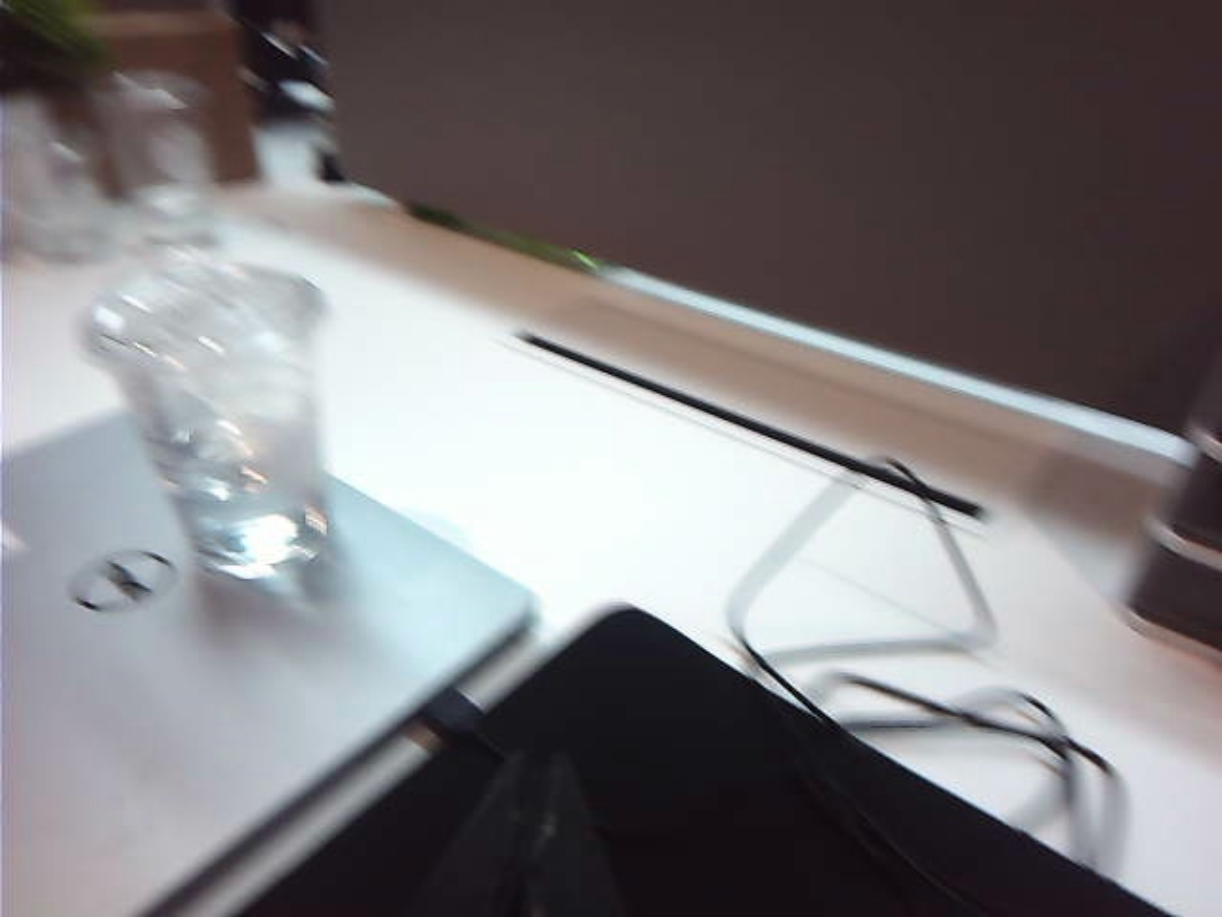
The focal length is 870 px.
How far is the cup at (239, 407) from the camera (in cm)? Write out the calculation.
Actual span ≈ 7.9 cm
Edges: (149, 455), (311, 369)
Span in pixels = √((311 - 149)² + (455 - 369)²) = 183 px
Distance from the camera = focal length × actual span / span in pixels = 870 × 7.9 / 183 = 37.6 cm
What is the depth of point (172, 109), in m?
0.790
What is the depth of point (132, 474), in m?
0.484
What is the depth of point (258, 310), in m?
0.370
